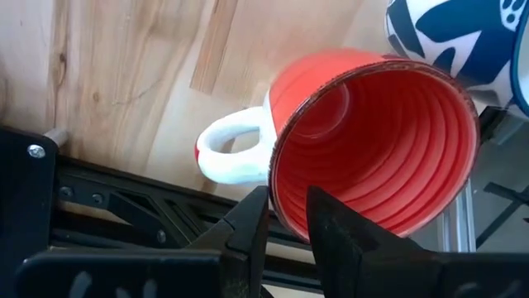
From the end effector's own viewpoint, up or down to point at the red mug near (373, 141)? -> up
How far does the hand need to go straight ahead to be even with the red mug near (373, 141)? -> approx. 4.3 cm
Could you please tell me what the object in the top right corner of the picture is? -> It is a blue and white patterned cup or mug.
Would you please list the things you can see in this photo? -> I can see a red mug with a white handle, a blue and white patterned cup, a wooden surface, black gripper fingers and some black and metallic framework.
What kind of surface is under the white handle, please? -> A light wooden surface.
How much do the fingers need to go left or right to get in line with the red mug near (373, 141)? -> right by 4.8 cm
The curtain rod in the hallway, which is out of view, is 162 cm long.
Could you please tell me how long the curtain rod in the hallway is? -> The curtain rod in the hallway is 162 cm long.
